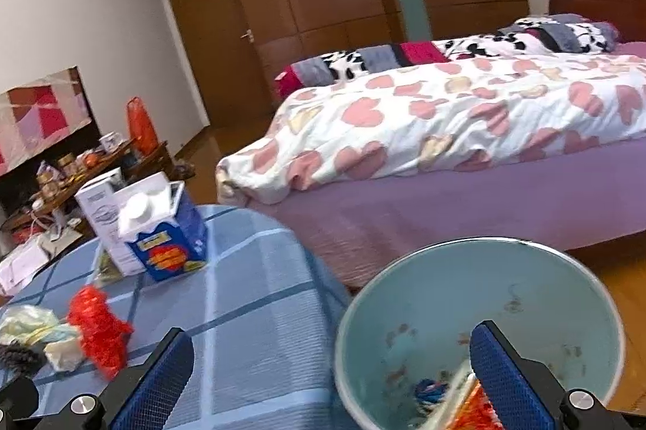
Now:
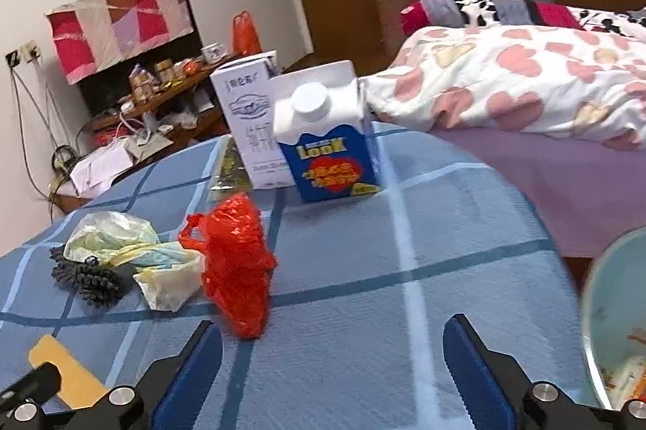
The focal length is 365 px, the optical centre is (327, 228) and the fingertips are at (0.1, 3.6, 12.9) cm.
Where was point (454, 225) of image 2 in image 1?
[244, 283]
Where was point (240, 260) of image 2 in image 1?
[95, 328]
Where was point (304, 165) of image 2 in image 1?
[146, 255]
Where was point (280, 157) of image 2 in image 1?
[130, 251]
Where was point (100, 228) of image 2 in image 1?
[17, 318]
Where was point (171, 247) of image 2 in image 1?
[66, 326]
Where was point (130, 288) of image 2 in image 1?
[44, 360]
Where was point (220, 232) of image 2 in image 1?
[80, 311]
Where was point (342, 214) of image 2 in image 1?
[177, 287]
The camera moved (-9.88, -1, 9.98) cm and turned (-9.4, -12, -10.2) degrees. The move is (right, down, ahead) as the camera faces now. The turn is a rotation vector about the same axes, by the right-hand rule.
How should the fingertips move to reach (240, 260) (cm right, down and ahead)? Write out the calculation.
Same point in image 1: (95, 328)
Lens distortion: too large to triangulate
Depth ≈ 19.9 cm
Right of the camera ≈ -4.9 cm
Down from the camera ≈ 1.8 cm
From the fingertips = (right, down, depth) - fingertips = (-4.9, 1.8, 19.9) - (0.1, 3.6, 12.9) = (-5.0, -1.8, 7.0) cm
Would closing now pinch that exact spot? no
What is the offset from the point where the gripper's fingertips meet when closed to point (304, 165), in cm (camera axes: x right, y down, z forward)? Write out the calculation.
Same point in image 1: (146, 255)
Lens distortion: too large to triangulate
Depth ≈ 30.1 cm
Right of the camera = (x - centre x) × depth / focal length = (304 - 327) × 30.1 / 365 = -1.9 cm
Down from the camera = (y - centre y) × depth / focal length = (165 - 228) × 30.1 / 365 = -5.2 cm
From the fingertips = (right, down, depth) - fingertips = (-1.9, -5.2, 30.1) - (0.1, 3.6, 12.9) = (-2.0, -8.8, 17.2) cm
Would closing now pinch that exact spot? no
